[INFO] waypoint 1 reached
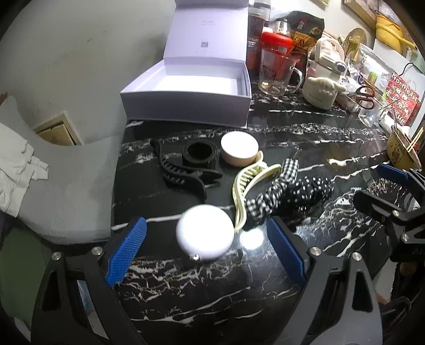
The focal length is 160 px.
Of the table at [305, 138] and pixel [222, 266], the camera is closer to pixel [222, 266].
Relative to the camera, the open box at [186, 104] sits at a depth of 0.235 meters.
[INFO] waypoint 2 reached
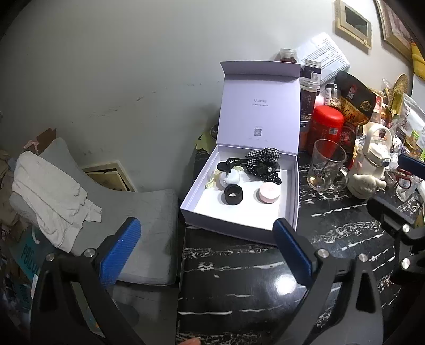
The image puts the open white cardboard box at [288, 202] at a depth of 0.347 meters.
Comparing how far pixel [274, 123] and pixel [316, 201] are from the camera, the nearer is pixel [316, 201].
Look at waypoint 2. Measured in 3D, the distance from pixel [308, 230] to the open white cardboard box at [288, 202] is 0.087 meters.
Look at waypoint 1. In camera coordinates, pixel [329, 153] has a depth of 0.240 meters.
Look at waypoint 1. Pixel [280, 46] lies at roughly 0.332 meters from the camera.
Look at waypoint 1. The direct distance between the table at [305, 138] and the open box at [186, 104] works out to 0.220 meters.
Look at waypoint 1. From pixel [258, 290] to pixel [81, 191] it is 0.651 meters.
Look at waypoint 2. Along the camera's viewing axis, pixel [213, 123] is 0.623 meters out.
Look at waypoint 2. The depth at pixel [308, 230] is 0.284 meters.
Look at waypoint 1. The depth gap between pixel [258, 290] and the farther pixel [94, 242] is 0.311 meters.
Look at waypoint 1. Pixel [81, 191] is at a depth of 0.487 meters.
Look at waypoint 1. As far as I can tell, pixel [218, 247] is 0.120 meters from the camera.
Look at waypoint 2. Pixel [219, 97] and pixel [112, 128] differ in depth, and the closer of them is pixel [219, 97].
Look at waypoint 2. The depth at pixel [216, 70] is 0.488 meters.
